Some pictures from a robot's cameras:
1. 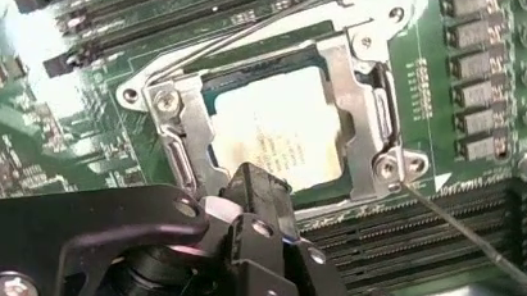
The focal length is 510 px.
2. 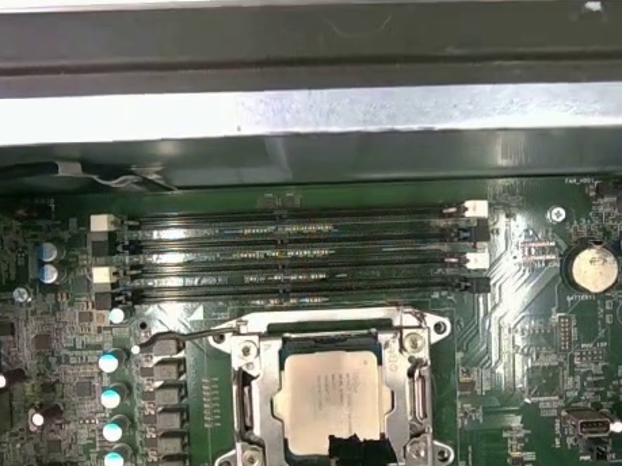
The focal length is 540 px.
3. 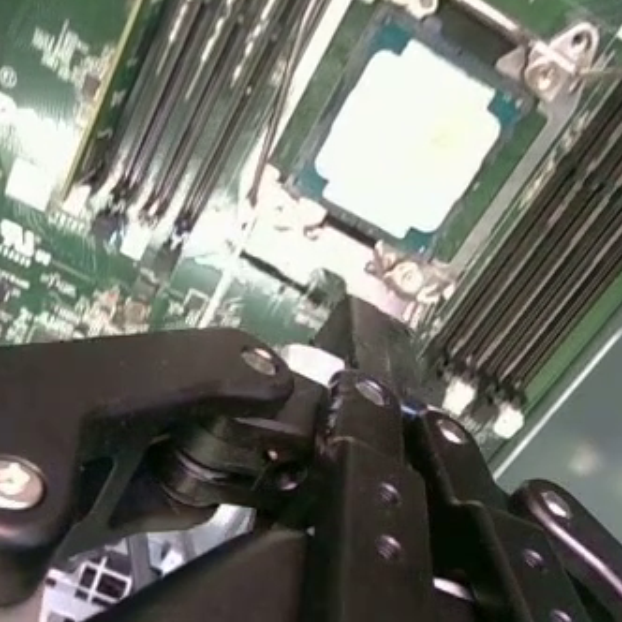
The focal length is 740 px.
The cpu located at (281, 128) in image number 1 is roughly 1.8 inches across.
